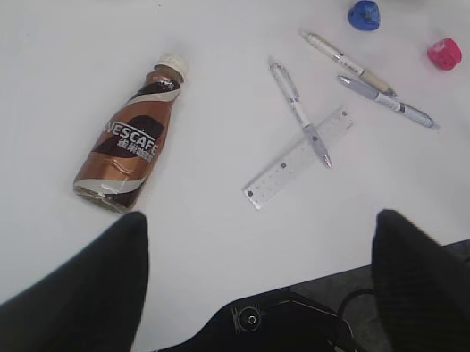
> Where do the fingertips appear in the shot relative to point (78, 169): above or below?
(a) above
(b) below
b
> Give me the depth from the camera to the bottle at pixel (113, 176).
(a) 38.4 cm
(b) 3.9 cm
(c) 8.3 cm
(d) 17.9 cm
a
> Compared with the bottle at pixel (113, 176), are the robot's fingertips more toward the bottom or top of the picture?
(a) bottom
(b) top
a
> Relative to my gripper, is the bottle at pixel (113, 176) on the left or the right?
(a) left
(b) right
a
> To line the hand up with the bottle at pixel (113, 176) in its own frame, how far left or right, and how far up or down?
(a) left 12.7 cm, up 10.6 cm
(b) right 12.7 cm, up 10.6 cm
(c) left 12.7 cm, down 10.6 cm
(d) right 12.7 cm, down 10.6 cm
c
